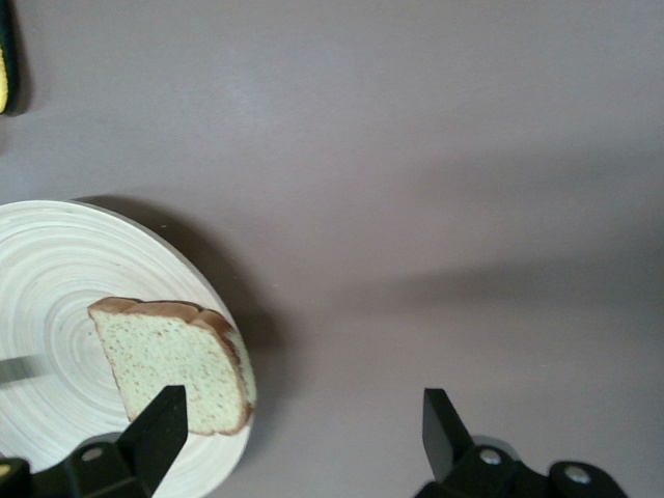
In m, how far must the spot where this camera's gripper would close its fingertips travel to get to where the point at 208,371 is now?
0.161

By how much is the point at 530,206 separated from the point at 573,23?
112mm

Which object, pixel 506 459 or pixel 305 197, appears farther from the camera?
pixel 305 197

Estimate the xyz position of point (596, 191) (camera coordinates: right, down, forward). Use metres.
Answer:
(0.172, -0.039, 0.261)

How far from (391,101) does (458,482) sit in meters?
0.234

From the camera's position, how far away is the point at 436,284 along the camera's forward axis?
29.9 centimetres

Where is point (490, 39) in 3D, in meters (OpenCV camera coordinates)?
(0.097, -0.131, 0.248)

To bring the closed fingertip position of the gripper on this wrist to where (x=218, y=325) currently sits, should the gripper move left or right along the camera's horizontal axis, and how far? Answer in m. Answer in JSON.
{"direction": "left", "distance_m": 0.073}

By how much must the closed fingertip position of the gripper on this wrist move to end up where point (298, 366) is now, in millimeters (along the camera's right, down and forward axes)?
(-21, 40, 180)

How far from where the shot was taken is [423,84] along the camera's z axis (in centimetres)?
26.2

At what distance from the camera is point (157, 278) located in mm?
312

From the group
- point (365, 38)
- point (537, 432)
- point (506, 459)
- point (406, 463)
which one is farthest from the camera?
point (406, 463)

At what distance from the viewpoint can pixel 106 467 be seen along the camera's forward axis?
3.94 inches

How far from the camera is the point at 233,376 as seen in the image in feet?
0.944

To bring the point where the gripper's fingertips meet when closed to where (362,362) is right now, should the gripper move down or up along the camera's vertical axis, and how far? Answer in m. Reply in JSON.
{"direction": "down", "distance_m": 0.032}

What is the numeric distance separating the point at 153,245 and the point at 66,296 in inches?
4.95

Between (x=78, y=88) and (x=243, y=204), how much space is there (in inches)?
6.13

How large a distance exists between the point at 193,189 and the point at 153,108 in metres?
0.066

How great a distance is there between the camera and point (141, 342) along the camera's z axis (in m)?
0.317

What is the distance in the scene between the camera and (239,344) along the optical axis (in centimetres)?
29.2

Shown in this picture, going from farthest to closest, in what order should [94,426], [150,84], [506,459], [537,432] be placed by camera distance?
[94,426] > [537,432] > [150,84] > [506,459]

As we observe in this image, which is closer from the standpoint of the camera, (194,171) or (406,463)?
(194,171)

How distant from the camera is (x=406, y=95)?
266 millimetres

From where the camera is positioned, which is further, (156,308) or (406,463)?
(406,463)

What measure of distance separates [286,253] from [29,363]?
0.912 feet

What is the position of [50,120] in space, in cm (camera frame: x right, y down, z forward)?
(-22.8, -10.4, 31.8)

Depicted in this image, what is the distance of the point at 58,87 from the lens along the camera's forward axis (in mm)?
309
